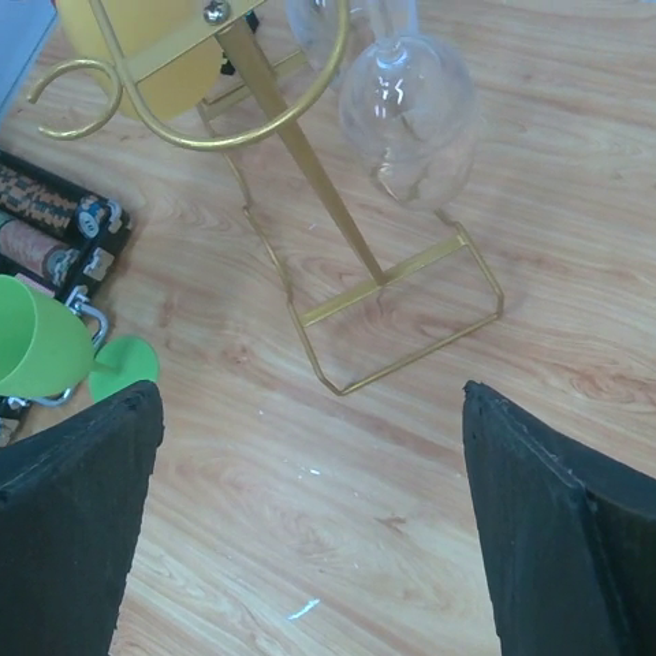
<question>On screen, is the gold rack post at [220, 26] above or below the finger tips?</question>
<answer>above</answer>
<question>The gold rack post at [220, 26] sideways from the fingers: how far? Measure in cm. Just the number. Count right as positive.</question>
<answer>-3.1</answer>
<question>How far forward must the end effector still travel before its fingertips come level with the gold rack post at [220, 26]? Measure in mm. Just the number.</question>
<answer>121</answer>
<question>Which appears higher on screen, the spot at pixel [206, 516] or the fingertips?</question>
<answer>the fingertips</answer>
